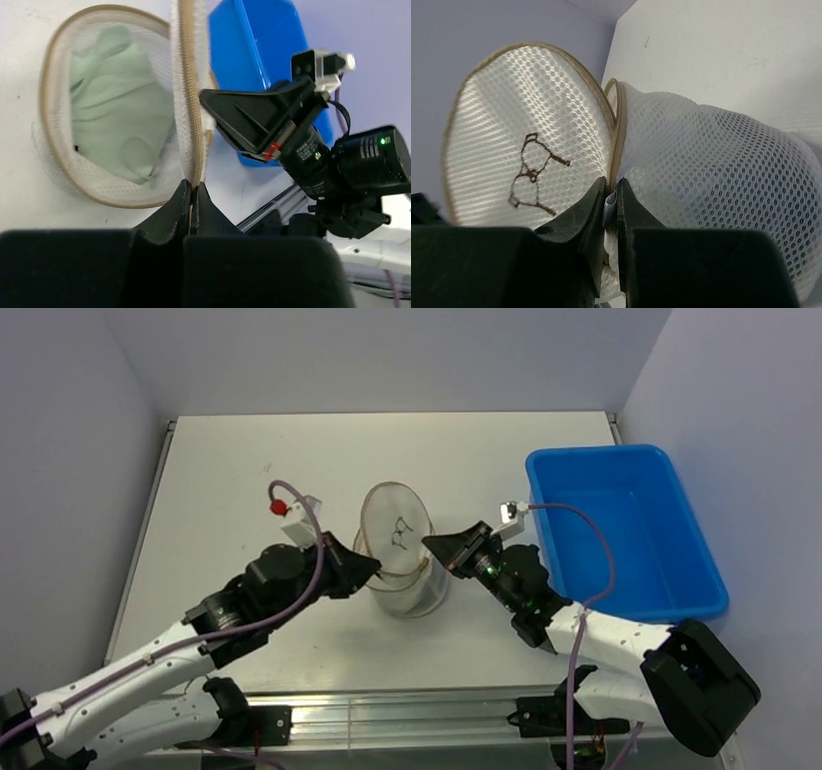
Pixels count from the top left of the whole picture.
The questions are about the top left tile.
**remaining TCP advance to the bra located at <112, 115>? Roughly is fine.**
15 centimetres

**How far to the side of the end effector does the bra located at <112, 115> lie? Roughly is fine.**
Left: 11 centimetres

